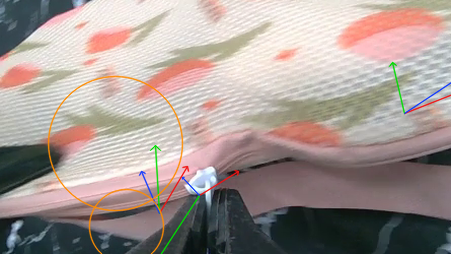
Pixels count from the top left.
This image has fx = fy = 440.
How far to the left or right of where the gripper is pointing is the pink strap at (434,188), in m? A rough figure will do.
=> right: 0.10 m
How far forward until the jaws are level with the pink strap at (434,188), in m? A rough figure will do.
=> 0.03 m
